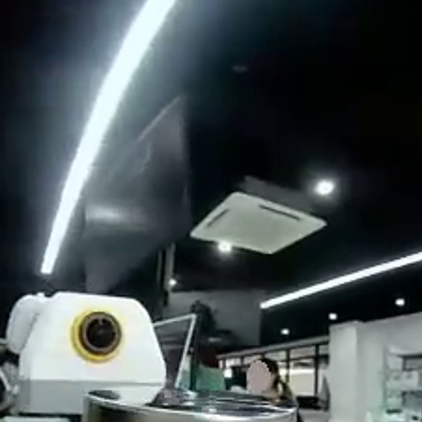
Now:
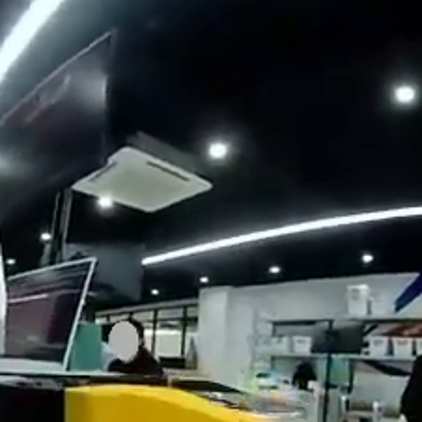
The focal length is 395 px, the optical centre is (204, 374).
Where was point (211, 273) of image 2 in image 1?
[340, 309]
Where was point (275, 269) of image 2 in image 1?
[400, 301]
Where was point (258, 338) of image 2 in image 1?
[389, 374]
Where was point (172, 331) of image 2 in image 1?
[306, 370]
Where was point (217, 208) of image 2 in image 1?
[334, 244]
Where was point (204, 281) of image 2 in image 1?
[333, 317]
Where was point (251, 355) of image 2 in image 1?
[382, 392]
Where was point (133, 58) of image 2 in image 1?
[225, 104]
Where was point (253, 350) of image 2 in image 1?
[384, 386]
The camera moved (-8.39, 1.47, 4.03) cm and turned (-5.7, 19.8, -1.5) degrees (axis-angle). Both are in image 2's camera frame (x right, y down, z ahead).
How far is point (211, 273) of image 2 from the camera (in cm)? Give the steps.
In image 1: (340, 309)
Lens distortion: too large to triangulate
Depth by eye: about 570.2 cm
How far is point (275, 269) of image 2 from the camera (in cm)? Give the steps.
In image 1: (400, 301)
Lens distortion: too large to triangulate
Depth by eye: about 548.2 cm
